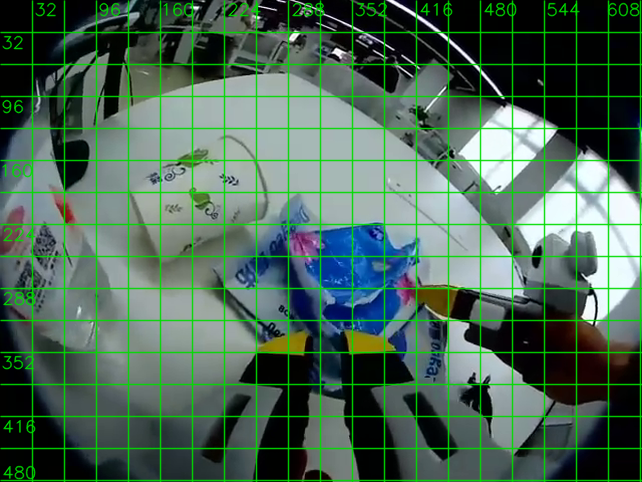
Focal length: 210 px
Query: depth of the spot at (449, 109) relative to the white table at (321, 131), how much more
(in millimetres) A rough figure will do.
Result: 3891 mm
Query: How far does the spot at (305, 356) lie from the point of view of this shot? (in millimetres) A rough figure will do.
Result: 85 mm
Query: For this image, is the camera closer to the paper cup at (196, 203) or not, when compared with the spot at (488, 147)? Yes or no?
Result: yes
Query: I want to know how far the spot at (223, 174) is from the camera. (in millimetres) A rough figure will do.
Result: 109 mm
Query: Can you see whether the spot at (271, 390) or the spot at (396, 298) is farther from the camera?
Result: the spot at (396, 298)
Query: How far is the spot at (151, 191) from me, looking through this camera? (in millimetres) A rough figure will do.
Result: 80 mm
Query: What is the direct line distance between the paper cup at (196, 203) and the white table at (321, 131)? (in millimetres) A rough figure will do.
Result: 356 mm
